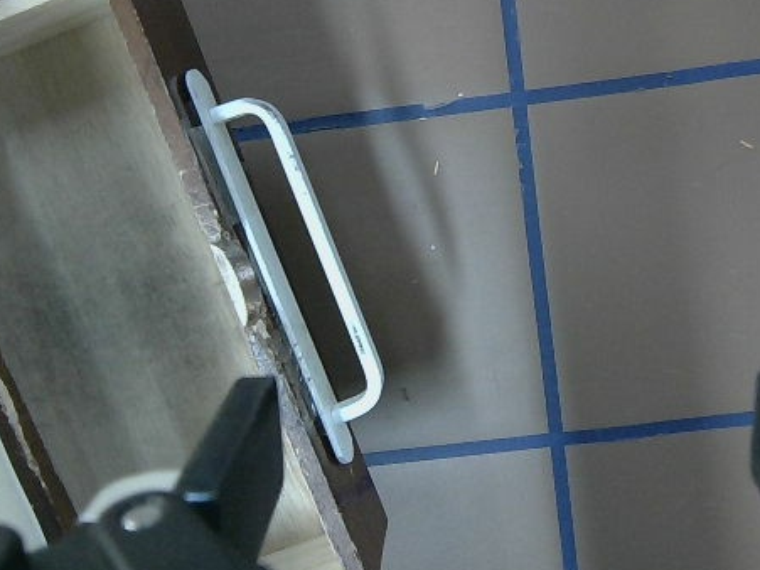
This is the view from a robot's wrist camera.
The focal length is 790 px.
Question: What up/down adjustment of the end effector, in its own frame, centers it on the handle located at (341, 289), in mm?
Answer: Down by 49 mm.

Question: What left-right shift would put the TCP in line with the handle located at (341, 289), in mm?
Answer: Left by 74 mm.

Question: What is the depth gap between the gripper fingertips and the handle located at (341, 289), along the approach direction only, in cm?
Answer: Approximately 21.4 cm.

